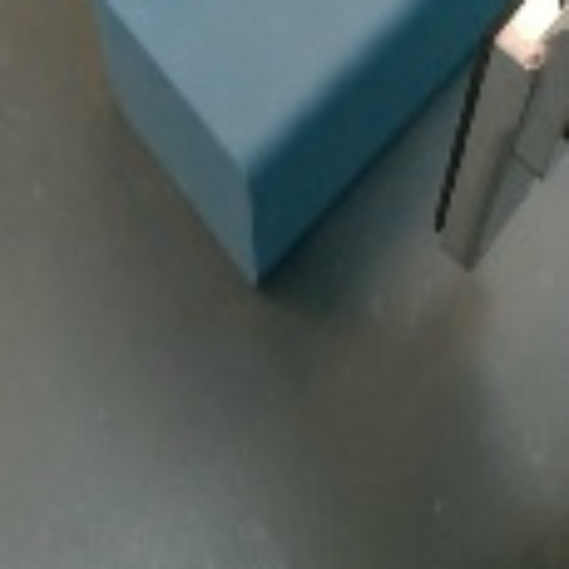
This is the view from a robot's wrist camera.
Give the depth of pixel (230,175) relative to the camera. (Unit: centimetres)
13.2

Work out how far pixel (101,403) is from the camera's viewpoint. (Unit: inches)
5.8

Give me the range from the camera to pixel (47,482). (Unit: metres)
0.141

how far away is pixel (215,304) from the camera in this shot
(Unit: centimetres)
15.3

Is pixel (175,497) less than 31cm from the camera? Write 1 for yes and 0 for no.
1

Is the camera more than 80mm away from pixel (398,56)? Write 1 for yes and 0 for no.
1

